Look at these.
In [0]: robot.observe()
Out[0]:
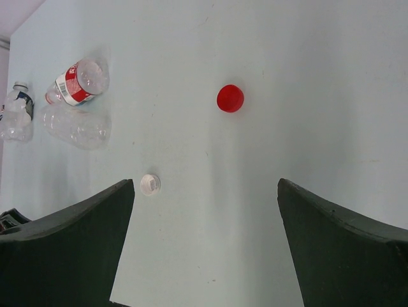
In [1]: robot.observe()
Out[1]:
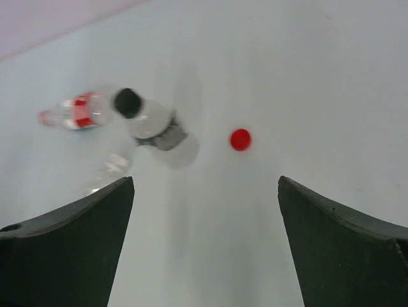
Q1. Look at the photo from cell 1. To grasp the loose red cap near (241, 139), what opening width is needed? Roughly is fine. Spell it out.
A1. thirty-four millimetres

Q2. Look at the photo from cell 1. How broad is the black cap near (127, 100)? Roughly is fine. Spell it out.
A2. thirty-two millimetres

